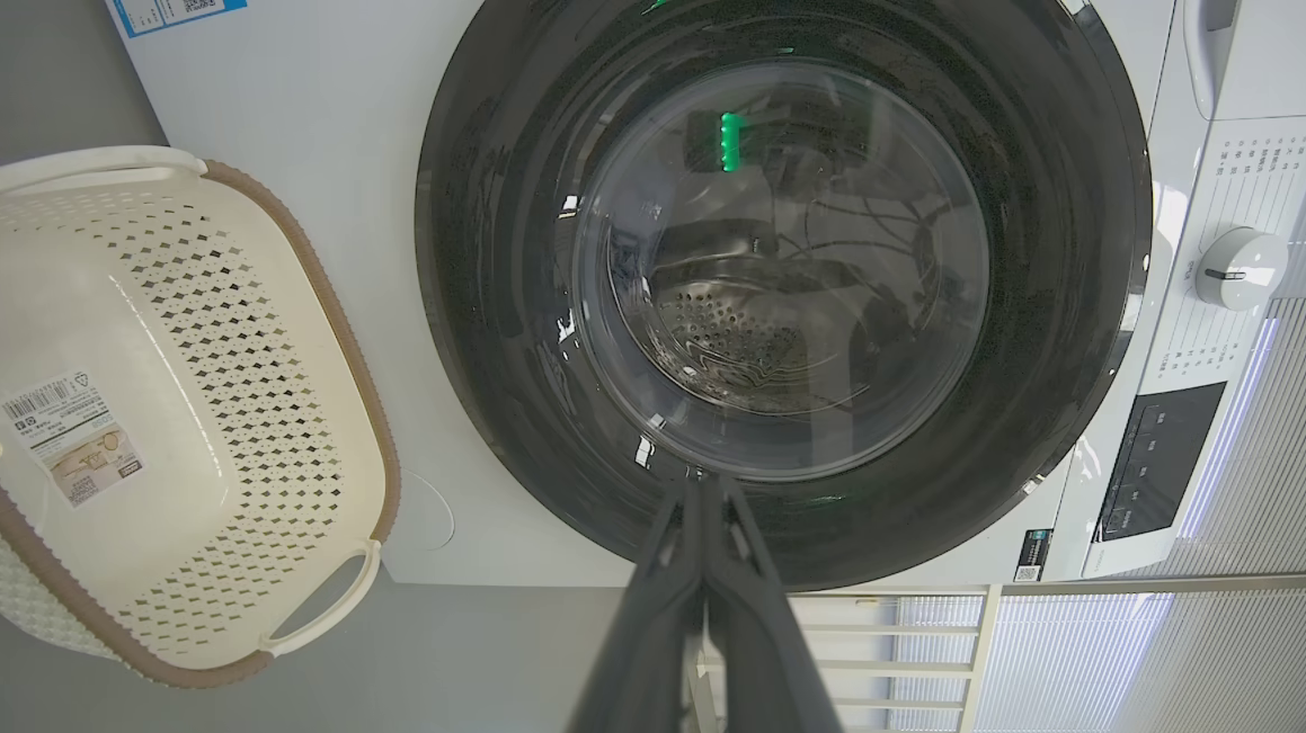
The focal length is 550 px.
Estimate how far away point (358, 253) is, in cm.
38.6
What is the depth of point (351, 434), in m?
0.42
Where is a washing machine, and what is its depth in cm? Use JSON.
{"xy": [792, 246], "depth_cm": 38.3}
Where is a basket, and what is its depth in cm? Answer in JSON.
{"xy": [202, 471], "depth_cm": 39.7}
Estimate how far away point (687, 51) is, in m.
0.31
